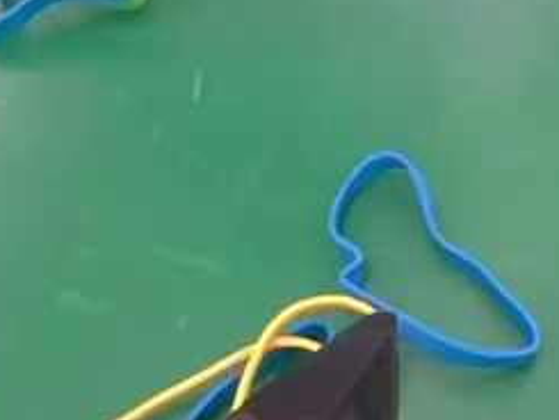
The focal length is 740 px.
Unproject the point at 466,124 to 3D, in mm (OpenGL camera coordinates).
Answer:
(55, 25, -213)

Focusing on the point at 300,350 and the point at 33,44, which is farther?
the point at 33,44

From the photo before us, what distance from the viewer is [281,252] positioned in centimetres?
19.6

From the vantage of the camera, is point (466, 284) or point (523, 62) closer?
point (466, 284)

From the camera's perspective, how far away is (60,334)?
19.3 centimetres

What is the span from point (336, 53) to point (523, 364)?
12.2 centimetres

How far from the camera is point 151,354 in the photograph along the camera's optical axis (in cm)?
18.4

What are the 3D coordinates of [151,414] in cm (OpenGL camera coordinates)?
(-2.7, -4.5, -17.4)

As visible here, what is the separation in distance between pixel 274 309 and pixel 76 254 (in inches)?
2.22

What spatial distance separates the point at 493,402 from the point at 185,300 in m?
0.080

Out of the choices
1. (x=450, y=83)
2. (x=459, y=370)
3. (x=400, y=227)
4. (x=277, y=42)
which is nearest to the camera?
(x=459, y=370)

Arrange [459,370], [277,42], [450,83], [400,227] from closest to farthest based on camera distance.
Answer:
[459,370], [400,227], [450,83], [277,42]

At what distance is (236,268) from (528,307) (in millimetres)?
75

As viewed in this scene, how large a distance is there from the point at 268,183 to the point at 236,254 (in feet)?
0.080

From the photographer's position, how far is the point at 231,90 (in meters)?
0.238

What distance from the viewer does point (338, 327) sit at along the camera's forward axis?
17.7cm

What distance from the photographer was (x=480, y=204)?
0.194 metres

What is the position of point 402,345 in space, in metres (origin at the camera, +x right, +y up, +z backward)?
(0.029, -0.032, -0.173)

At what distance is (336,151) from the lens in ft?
0.706

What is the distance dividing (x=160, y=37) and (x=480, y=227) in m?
0.129

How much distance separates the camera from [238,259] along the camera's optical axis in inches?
7.76

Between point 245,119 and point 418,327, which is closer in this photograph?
point 418,327

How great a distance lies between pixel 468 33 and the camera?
239 mm
